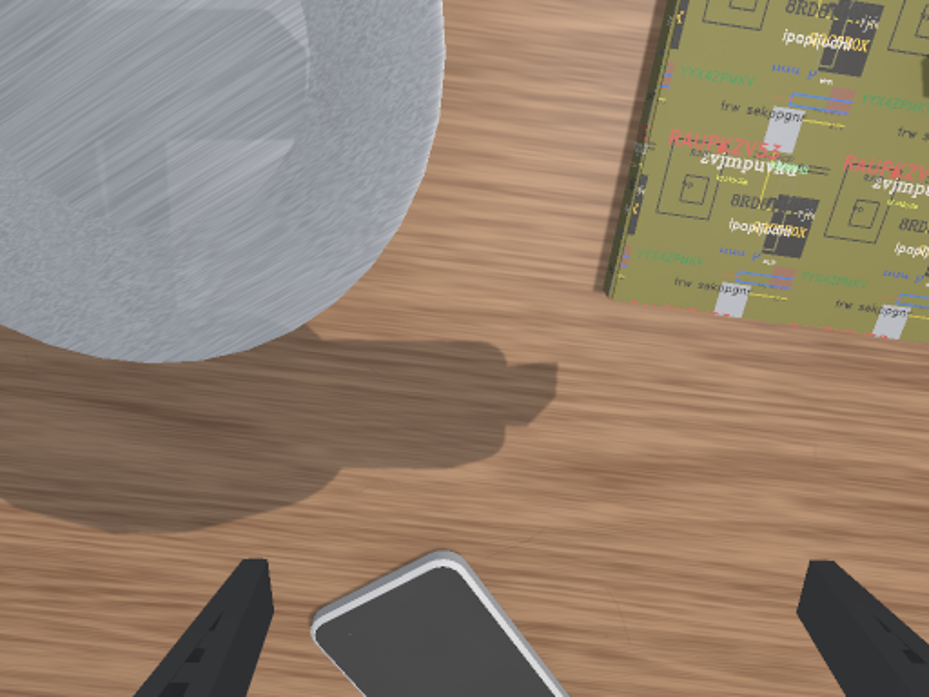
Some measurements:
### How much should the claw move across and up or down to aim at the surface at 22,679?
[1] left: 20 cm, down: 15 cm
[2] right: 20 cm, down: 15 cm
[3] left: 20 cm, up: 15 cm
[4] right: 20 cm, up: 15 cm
[1] left: 20 cm, down: 15 cm

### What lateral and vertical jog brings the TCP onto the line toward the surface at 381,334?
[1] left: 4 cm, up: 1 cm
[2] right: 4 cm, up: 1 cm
[1] left: 4 cm, up: 1 cm

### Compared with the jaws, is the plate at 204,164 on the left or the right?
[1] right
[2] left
[2] left

